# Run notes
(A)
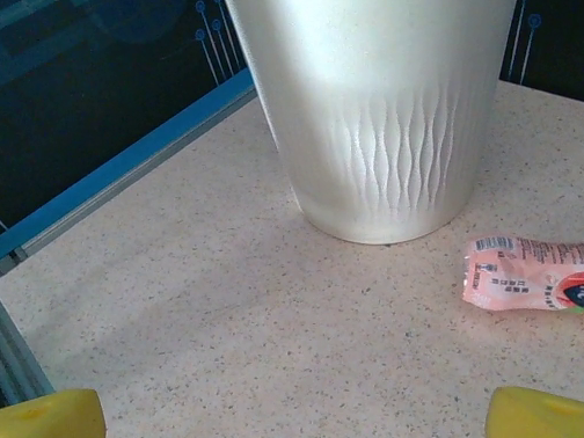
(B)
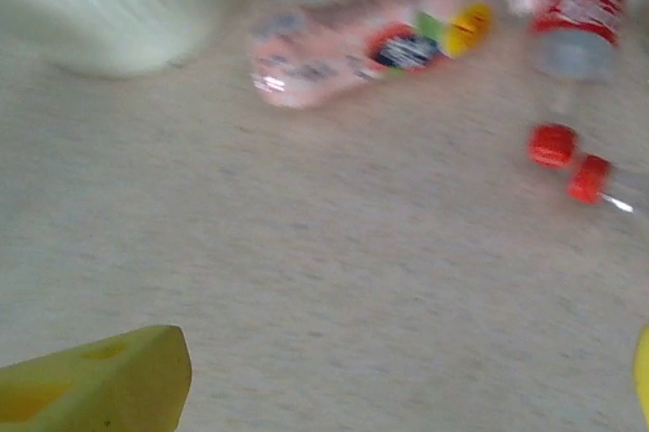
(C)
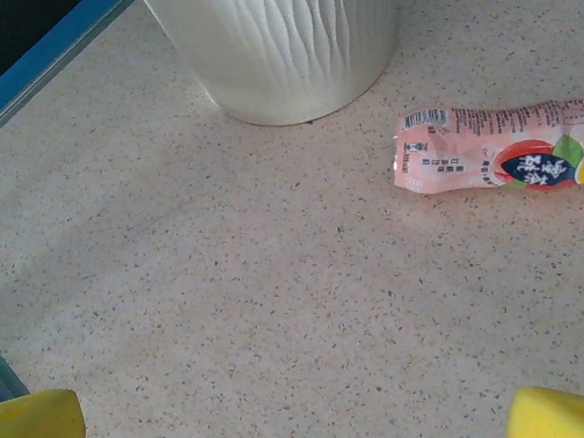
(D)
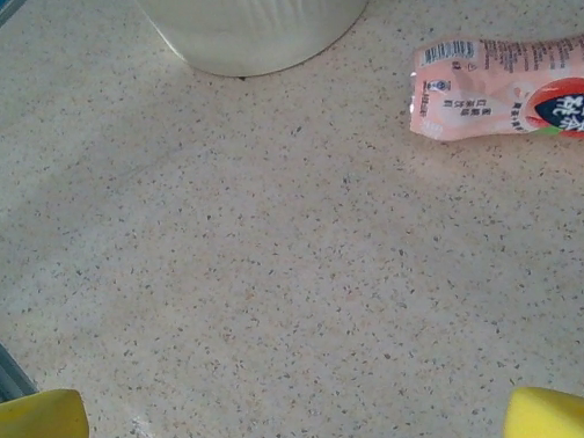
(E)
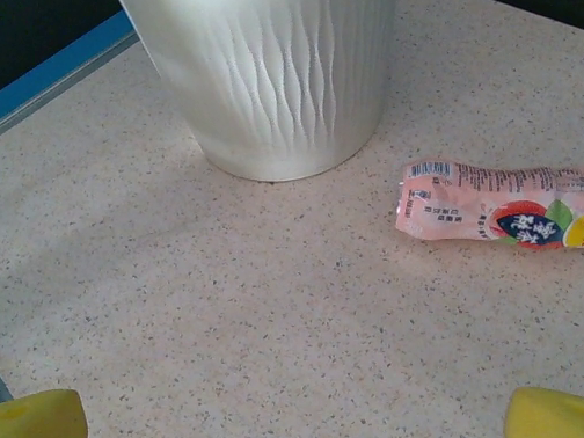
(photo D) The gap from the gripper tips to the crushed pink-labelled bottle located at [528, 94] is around 11 in.
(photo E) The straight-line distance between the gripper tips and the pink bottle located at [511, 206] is 13 in.
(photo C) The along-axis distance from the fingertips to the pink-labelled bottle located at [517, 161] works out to 10 in.
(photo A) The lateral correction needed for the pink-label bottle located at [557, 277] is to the right.
